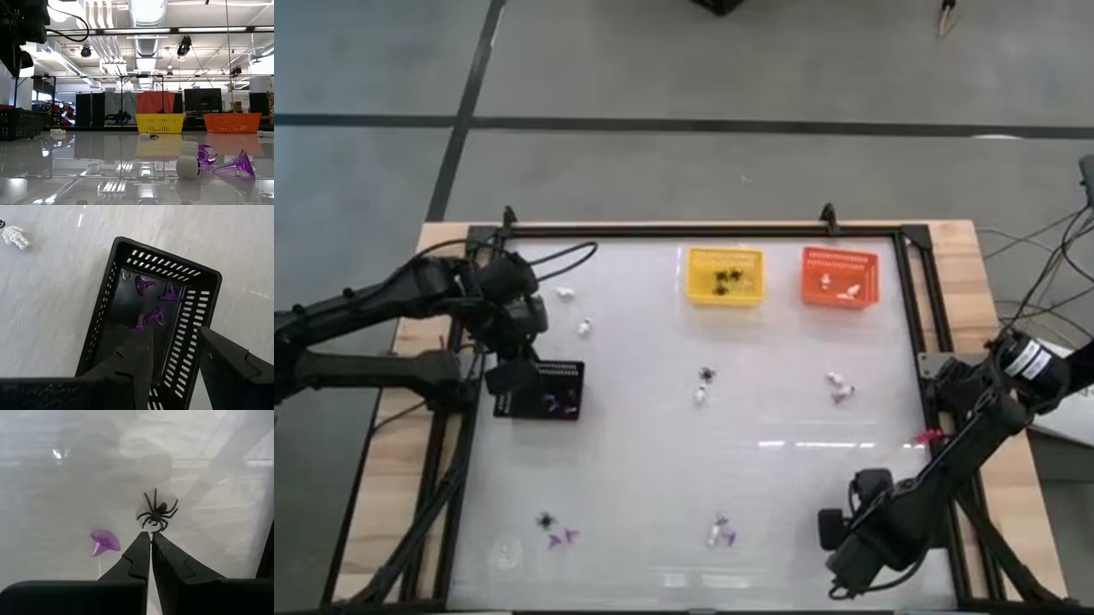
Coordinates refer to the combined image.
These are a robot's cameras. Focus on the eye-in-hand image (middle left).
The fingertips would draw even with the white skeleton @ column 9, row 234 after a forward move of 105 mm.
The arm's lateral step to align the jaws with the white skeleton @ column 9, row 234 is 149 mm left.
